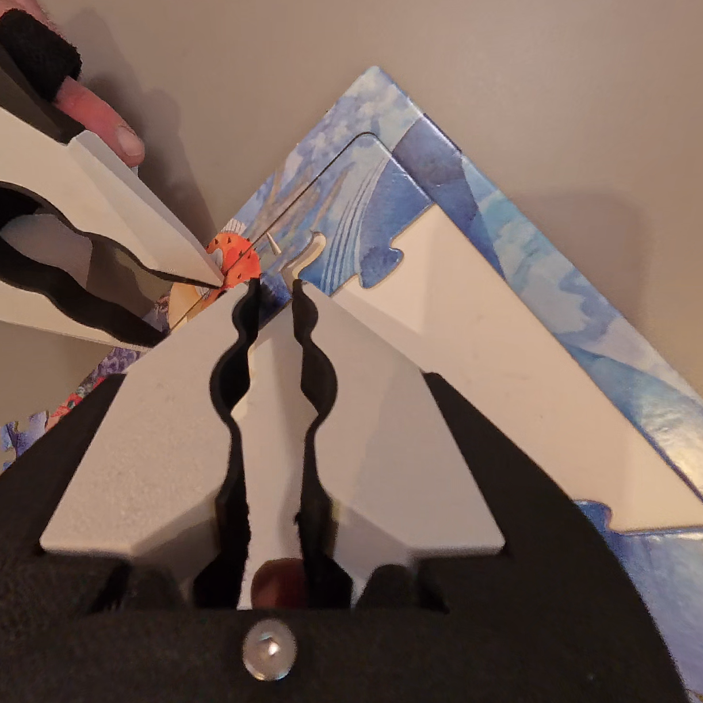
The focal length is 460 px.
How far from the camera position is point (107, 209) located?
0.127 metres

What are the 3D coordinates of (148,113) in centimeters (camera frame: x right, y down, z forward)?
(-9.0, -10.5, 18.5)

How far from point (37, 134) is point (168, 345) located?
7.6 cm

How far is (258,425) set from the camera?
16.0 centimetres

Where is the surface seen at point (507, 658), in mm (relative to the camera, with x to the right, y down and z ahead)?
(16, 32, 54)

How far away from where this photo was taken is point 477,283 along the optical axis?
0.131 meters

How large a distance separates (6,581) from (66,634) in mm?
15

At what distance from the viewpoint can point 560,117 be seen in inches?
4.85

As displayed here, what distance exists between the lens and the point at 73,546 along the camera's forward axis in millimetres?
59

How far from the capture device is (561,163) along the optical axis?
0.123 metres

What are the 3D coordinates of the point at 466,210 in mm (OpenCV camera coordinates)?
(30, -39, 132)

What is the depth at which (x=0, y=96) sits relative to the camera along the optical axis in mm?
105

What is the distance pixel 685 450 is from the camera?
0.374 ft

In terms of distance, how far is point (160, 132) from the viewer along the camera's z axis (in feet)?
0.597
